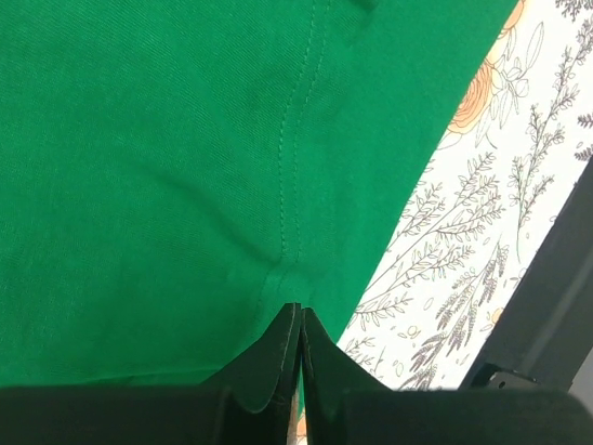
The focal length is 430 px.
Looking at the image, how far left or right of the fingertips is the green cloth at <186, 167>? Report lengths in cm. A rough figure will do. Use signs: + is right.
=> -4
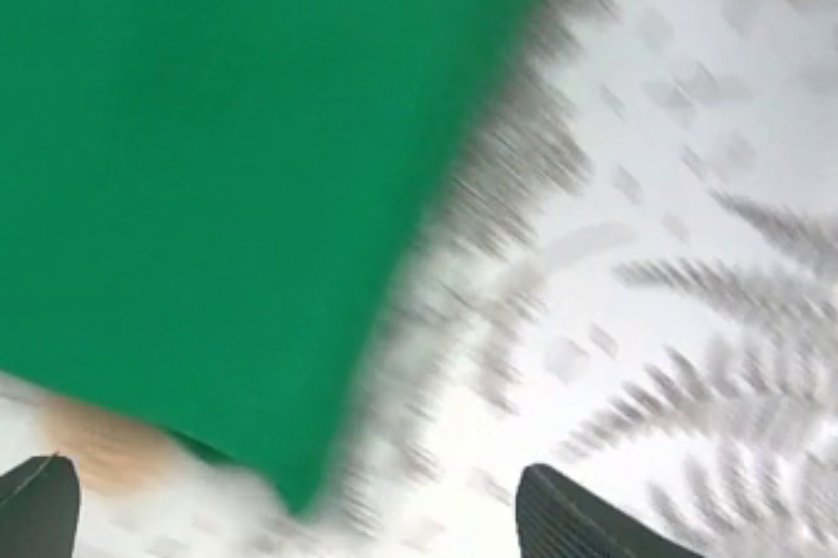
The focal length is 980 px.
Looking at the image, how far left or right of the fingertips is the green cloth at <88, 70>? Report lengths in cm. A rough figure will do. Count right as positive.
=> -6
